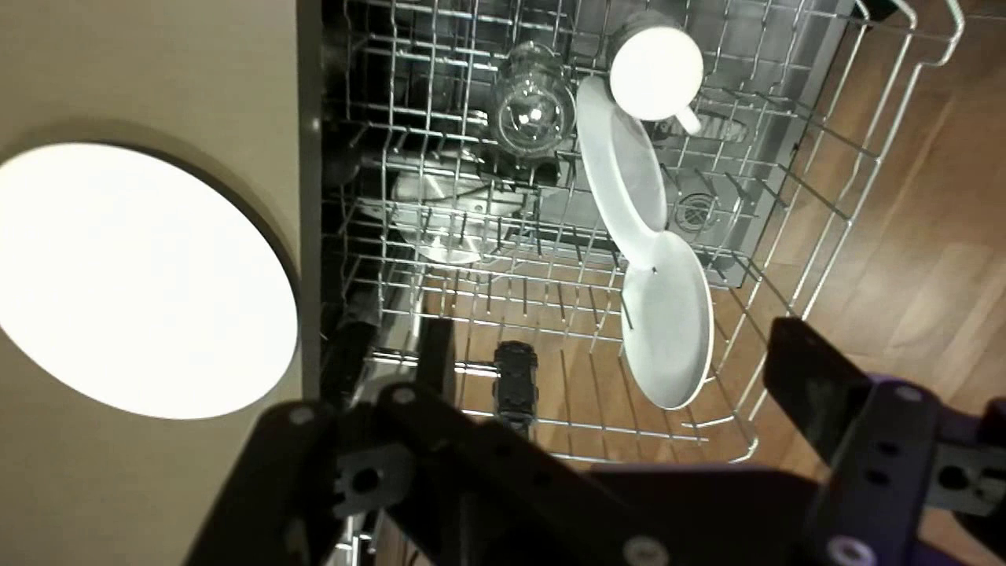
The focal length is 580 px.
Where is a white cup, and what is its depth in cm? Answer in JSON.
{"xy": [655, 56], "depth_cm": 50.2}
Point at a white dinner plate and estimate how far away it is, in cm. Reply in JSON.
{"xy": [616, 148], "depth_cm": 51.6}
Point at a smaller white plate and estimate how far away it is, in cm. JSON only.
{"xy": [665, 289], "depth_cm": 64.3}
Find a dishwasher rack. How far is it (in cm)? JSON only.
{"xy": [420, 49], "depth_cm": 61.8}
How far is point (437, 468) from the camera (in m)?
0.10
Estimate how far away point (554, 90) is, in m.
0.58
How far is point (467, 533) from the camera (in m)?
0.10
